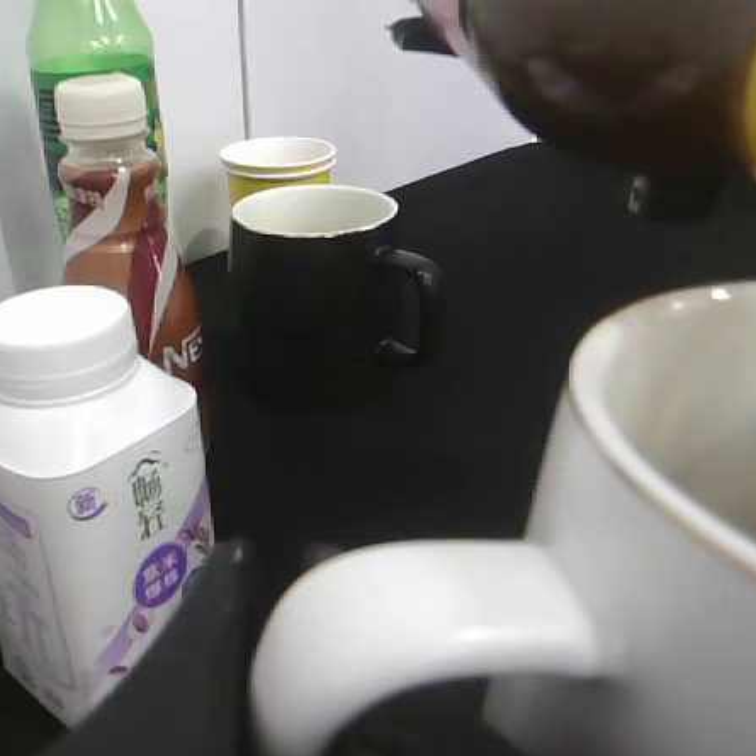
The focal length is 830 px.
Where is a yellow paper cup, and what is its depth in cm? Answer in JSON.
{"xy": [277, 165], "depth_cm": 48.8}
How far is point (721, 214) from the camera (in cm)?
60.1
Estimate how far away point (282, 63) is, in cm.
57.7
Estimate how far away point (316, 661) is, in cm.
7.3
